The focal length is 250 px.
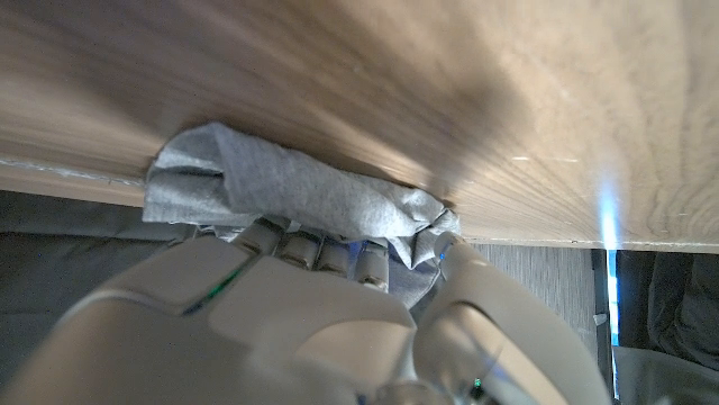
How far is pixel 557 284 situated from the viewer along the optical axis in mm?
1625
